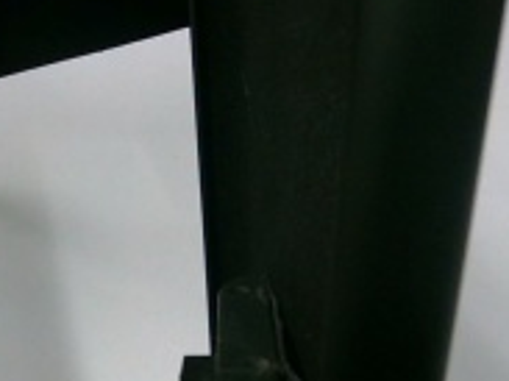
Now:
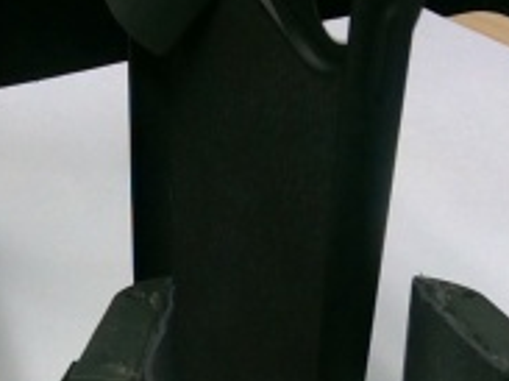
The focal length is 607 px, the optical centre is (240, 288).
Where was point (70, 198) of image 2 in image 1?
[137, 165]
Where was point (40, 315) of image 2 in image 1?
[108, 282]
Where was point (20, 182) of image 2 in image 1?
[87, 151]
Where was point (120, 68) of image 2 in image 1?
[185, 33]
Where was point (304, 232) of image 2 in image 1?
moved
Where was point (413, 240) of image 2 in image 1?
[503, 196]
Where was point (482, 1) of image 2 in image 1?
out of view
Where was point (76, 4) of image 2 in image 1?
out of view
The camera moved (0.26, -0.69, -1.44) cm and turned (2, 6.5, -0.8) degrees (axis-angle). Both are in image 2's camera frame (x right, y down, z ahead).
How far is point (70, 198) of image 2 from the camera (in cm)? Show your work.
Same point in image 1: (137, 165)
Lens distortion: small
Corrected for the turn = (137, 165) rotated by (-2, -6.5, 0.8) degrees = (67, 182)
Parallax in y = 182 - 198 = -16 px
Pixels from centre = 182 - 288 = -106 px
Depth = (focal length * move down - pixels from centre * move ahead) / parallax = (607 * (-0.69) - (-106) * (-1.44)) / (-16) = (-418.83 - 152.64) / (-16) = -571.47 / (-16) = 35.7 cm
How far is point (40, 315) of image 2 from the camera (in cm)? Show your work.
Same point in image 1: (108, 282)
Lens distortion: small
Corrected for the turn = (108, 282) rotated by (-2, -6.5, 0.8) degrees = (34, 301)
Parallax in y = 301 - 315 = -14 px
Pixels from centre = 301 - 288 = 13 px
Depth = (focal length * move down - pixels from centre * move ahead) / parallax = (607 * (-0.69) - 13 * (-1.44)) / (-14) = (-418.83 - (-18.72)) / (-14) = -400.11 / (-14) = 28.6 cm
